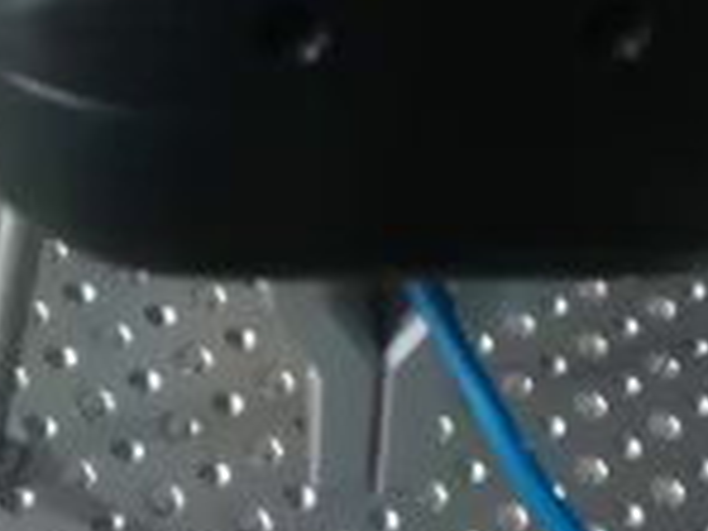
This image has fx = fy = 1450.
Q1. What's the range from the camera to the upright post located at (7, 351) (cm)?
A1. 27.5

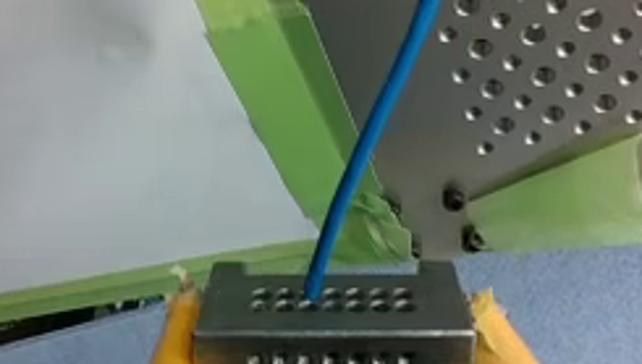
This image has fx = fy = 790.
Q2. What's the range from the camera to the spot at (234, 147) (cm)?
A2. 36.4

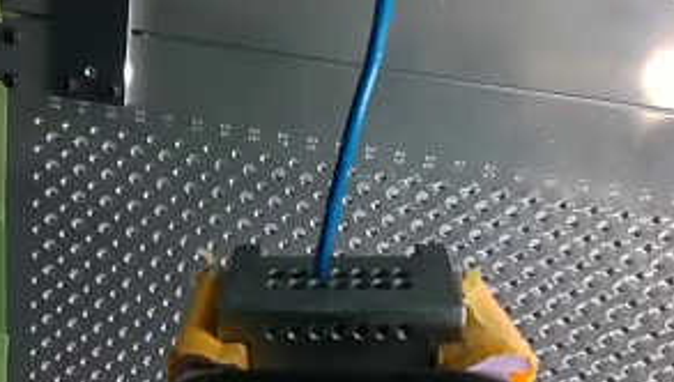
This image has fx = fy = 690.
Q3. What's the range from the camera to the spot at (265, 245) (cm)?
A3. 48.9

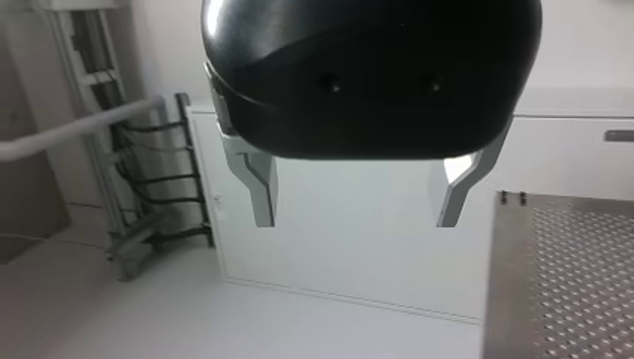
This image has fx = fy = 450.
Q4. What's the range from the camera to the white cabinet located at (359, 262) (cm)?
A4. 156.1

